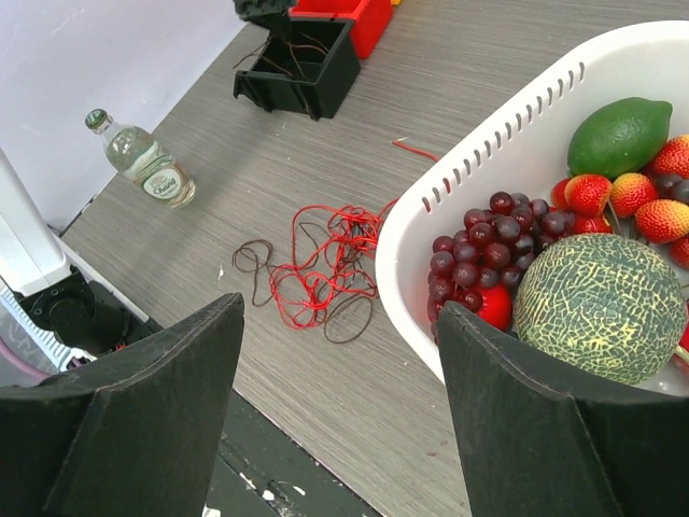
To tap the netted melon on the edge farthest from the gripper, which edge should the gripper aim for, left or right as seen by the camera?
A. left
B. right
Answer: B
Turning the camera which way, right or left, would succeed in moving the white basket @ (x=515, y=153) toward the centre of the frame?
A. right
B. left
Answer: A
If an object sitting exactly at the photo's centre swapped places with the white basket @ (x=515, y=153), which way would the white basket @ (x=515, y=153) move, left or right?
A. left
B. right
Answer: A
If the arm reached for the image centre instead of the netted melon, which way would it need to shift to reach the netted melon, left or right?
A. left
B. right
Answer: B
